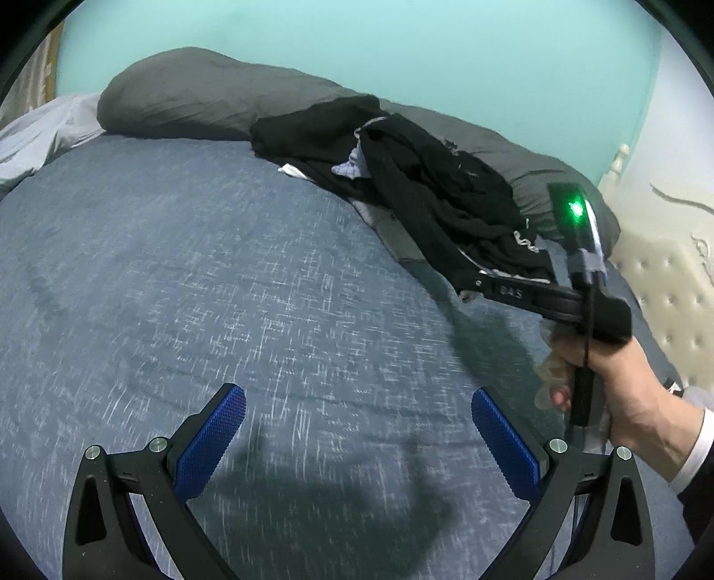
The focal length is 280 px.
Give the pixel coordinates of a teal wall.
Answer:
(357, 35)

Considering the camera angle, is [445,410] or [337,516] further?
[445,410]

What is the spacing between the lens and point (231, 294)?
230 mm

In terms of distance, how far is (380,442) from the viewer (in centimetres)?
17.9

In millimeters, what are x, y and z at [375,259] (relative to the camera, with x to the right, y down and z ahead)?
(22, -54, 337)

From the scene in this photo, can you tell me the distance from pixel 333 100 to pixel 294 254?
18.47 inches

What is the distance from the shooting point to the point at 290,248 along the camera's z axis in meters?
0.300

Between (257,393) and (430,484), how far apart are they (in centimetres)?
14.2

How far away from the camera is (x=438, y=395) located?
224 mm

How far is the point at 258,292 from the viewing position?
0.792 feet

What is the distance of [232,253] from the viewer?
26.8cm

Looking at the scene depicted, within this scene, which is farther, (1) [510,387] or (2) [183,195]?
(2) [183,195]

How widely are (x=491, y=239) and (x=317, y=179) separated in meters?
0.326

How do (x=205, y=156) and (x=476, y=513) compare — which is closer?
(x=476, y=513)

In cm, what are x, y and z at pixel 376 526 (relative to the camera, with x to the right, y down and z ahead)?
(1.2, 14.3, 13.3)

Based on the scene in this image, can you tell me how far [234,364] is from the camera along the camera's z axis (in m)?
0.186

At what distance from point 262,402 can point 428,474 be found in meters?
0.131

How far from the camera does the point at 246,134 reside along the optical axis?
19.28 inches
